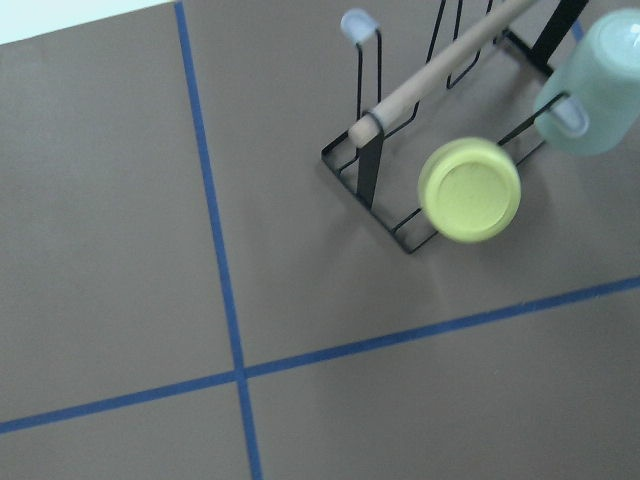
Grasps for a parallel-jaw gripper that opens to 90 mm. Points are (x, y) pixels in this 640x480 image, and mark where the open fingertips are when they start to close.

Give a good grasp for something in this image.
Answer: [[404, 201], [525, 210]]

